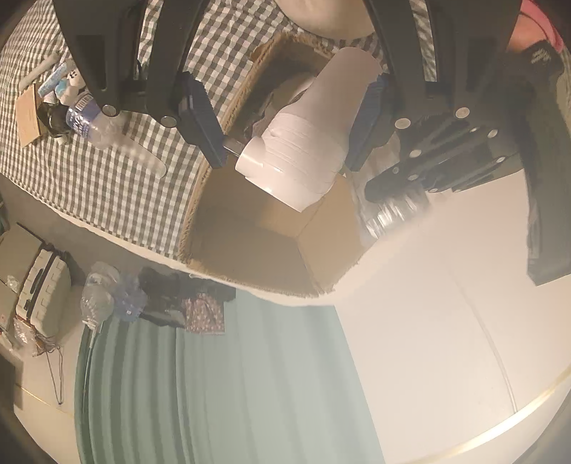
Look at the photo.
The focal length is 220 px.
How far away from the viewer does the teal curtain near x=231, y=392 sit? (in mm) The teal curtain near x=231, y=392 sits about 916 millimeters away.
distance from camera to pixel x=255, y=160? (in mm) Maybe 91 millimeters.
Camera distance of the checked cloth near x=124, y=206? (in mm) Around 301 millimeters.
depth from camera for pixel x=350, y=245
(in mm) It's about 301 millimeters away.
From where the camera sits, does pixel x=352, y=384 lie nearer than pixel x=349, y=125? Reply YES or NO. NO
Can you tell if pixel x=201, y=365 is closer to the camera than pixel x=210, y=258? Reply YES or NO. NO
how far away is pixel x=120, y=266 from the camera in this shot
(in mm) The depth is 1114 millimeters.
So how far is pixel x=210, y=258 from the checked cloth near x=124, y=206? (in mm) Roughly 202 millimeters in a straight line.
